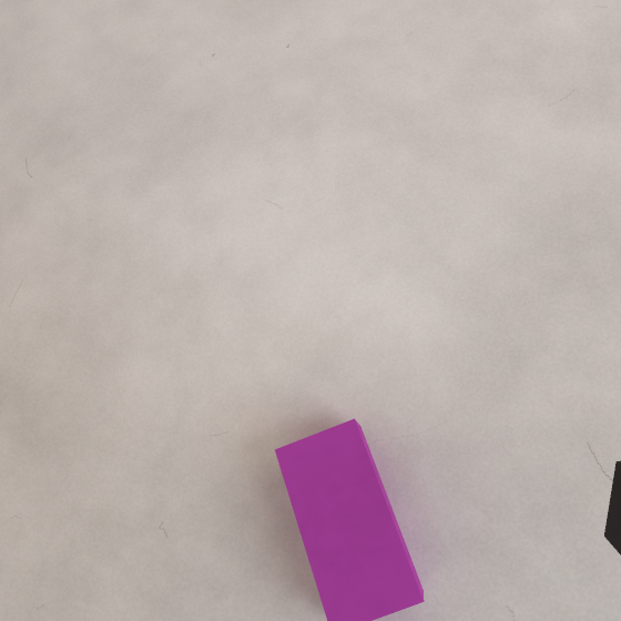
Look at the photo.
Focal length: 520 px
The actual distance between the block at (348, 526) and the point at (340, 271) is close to 0.08 m.
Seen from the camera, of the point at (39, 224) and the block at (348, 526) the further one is the point at (39, 224).
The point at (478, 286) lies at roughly 0.15 m from the camera.
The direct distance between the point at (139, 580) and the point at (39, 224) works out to 0.13 m.
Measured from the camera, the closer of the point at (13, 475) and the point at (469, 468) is the point at (469, 468).
